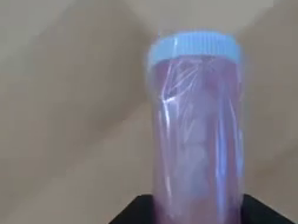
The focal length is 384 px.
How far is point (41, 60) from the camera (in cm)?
14.9
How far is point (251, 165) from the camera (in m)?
0.149
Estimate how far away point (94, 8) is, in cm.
14.5
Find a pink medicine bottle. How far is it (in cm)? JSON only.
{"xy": [196, 156], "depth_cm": 9.4}
